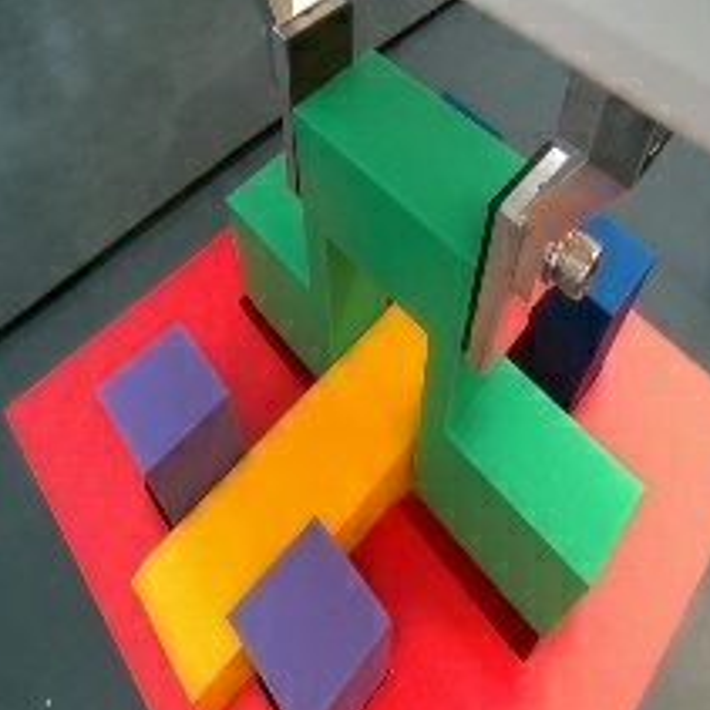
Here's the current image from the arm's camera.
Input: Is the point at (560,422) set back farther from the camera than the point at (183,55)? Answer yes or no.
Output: No.
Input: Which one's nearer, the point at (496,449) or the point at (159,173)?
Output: The point at (496,449).
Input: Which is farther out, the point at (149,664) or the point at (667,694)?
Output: The point at (667,694).
